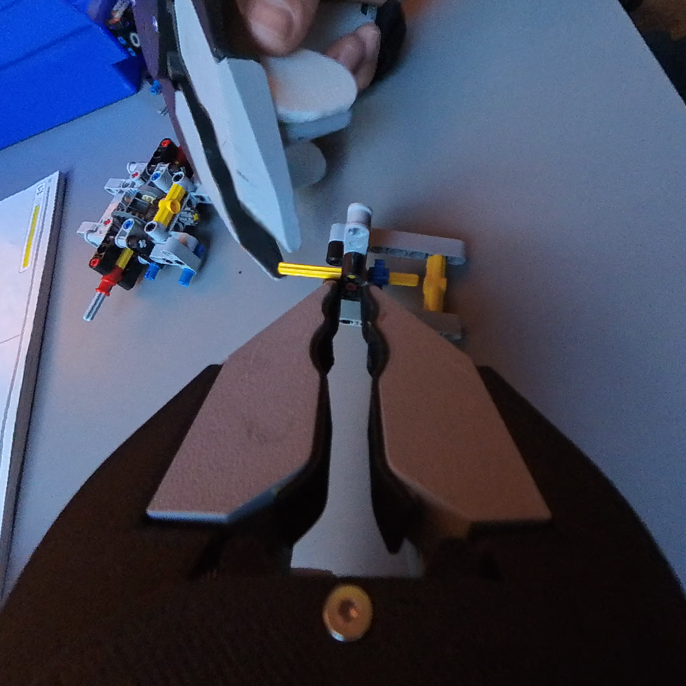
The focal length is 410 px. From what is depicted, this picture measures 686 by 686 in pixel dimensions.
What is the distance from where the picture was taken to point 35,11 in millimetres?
246

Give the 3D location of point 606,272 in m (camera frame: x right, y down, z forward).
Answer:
(0.098, -0.027, 0.149)

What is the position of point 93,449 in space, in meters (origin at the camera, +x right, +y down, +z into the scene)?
(-0.122, 0.051, 0.206)

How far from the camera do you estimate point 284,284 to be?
20.0 cm

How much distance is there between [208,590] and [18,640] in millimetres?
24

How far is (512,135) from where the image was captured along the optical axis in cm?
18.2

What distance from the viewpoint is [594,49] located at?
18.2 centimetres

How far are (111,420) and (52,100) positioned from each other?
0.265 meters

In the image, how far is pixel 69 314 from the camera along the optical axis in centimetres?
24.7

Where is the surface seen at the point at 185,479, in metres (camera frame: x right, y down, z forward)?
(-0.027, 0.023, 0.071)

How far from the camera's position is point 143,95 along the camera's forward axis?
305 millimetres

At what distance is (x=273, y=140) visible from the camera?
139 millimetres

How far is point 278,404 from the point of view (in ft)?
0.281

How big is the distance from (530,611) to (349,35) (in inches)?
8.73

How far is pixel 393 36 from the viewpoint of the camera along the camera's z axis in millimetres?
201
